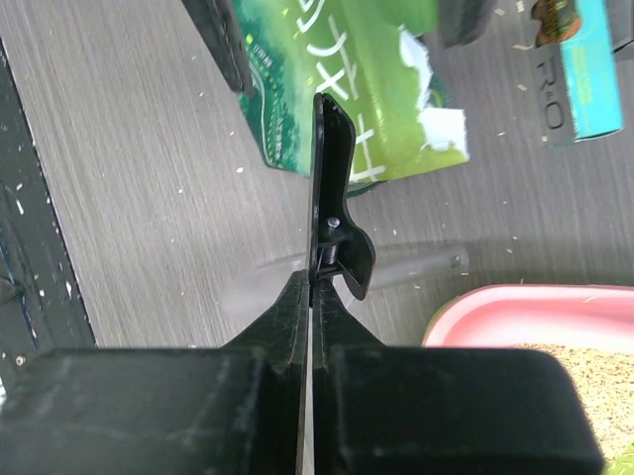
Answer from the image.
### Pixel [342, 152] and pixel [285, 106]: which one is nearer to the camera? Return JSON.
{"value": "pixel [342, 152]"}

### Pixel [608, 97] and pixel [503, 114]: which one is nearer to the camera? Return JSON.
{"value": "pixel [608, 97]"}

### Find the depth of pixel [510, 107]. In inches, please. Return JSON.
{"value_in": 14.5}

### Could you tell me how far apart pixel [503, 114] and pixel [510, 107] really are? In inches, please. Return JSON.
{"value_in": 0.4}

